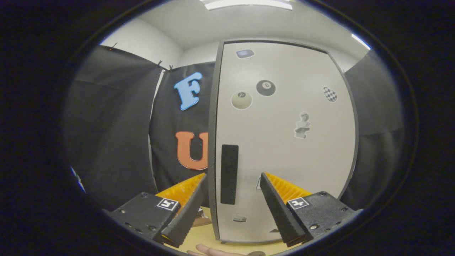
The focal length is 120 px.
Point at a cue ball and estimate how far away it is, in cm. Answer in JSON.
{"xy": [241, 99], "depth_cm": 24.0}
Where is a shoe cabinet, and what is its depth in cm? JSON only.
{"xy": [284, 142], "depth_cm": 21.4}
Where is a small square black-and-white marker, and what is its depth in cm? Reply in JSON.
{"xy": [168, 204], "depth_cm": 6.3}
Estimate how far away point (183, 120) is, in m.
0.858
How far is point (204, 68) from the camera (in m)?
0.878
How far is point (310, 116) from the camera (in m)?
0.206
